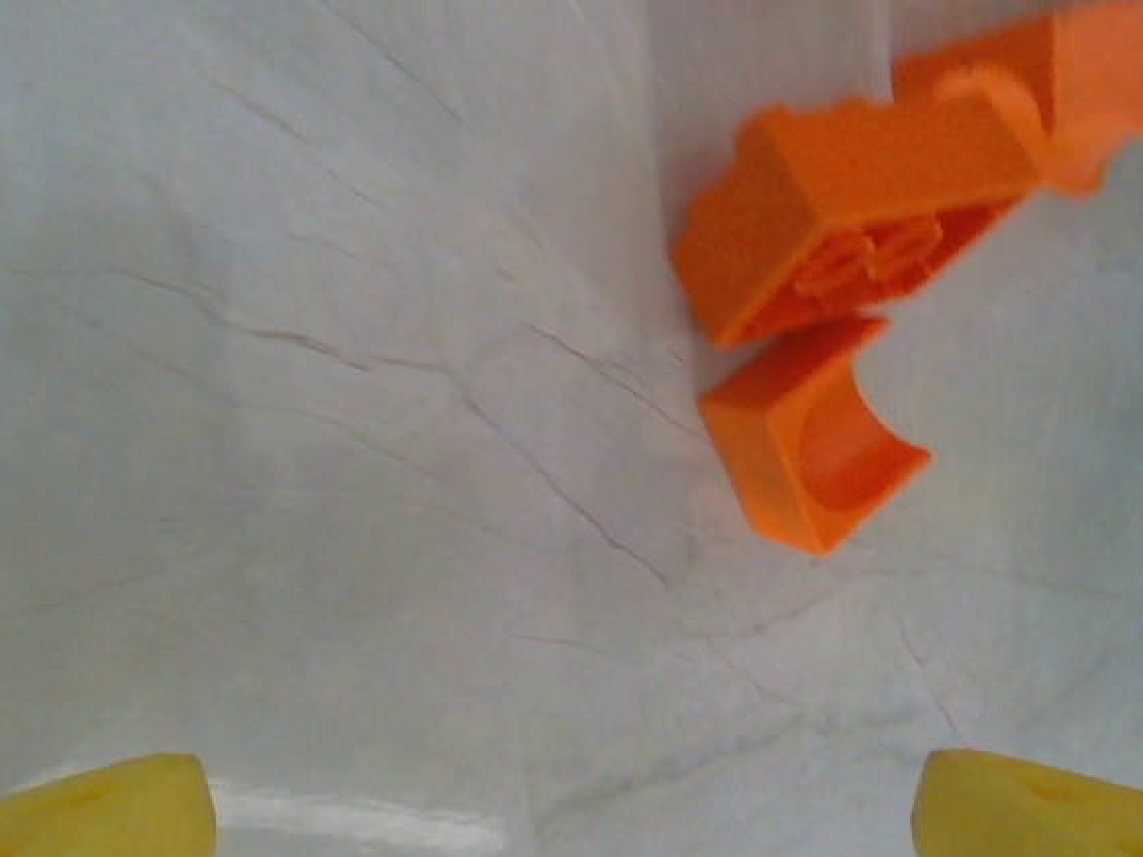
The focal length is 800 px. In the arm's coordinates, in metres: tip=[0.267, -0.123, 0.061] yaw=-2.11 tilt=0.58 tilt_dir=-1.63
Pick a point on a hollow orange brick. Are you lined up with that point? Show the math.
Hollow orange brick: at (841, 205)
Spot straight below the gripper: (422, 660)
Offset right in the picture ≈ 0.047 m
Offset up in the picture ≈ 0.069 m
Picture right, in the arm's axes = (cos(yaw), sin(yaw)) = (cos(-2.11), sin(-2.11)) = (-0.513, -0.858)
Picture up, in the arm's axes = (-sin(yaw), cos(yaw)) = (0.858, -0.513)
Move = offset right × picture right + offset up × picture up = 0.047 × (-0.513, -0.858) + 0.069 × (0.858, -0.513) = (0.035, -0.076) m
New position = tip + move = (0.267, -0.123) + (0.035, -0.076) = (0.302, -0.199) m
Distance to move = √(0.035² + (-0.076)²) = 0.084 m
Lined up (within 0.02 m)? 0.084 ≥ 0.02, so no
